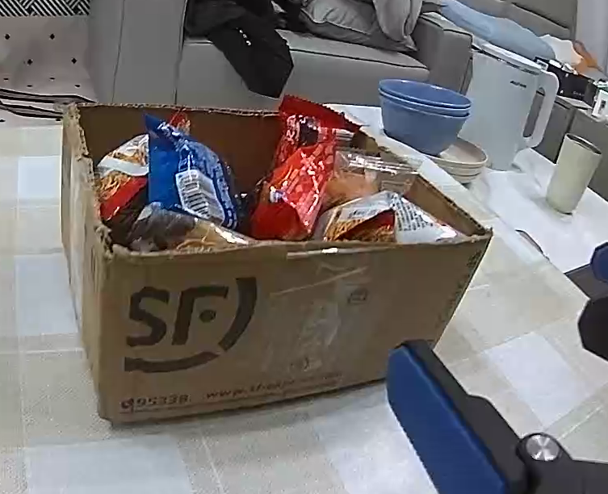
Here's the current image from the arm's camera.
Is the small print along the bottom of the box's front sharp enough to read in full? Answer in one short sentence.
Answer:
No, part of the small print is too blurry or faded to read.
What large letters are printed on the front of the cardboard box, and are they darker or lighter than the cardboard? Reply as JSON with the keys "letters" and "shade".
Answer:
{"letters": "SF", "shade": "darker"}
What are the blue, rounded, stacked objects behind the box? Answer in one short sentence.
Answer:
They are a stack of blue bowls.
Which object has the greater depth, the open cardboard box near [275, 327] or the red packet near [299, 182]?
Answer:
The red packet.
